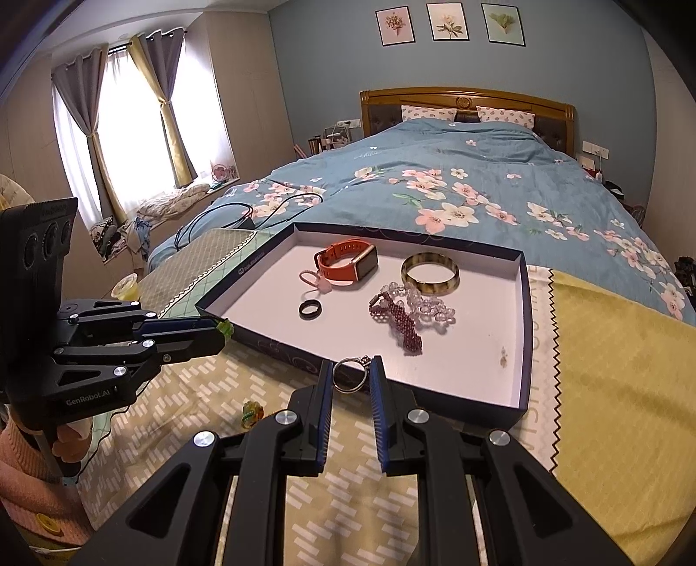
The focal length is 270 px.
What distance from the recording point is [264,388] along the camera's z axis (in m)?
0.200

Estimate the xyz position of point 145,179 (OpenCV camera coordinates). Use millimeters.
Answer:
(-1843, -1103, 1705)

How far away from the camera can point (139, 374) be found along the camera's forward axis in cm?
10.0

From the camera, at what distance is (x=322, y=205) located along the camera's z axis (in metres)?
0.615

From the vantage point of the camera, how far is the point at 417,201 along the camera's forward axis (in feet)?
1.811

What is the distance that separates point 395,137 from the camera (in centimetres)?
145.7

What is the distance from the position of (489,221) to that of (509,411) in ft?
1.600

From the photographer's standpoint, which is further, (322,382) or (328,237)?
(328,237)

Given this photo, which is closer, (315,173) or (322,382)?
(322,382)

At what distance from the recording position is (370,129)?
6.640 feet

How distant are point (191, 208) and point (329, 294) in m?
2.191

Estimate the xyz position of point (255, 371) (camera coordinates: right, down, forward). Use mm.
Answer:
(-80, 60, 214)

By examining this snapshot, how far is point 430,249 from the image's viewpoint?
29.1 cm

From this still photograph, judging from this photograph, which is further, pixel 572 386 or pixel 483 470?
pixel 572 386

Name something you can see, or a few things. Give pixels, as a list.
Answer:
- thin silver ring (350, 375)

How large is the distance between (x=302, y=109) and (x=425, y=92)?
4.398 ft

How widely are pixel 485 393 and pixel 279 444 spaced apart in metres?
0.156

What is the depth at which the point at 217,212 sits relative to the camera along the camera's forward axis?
85.6cm
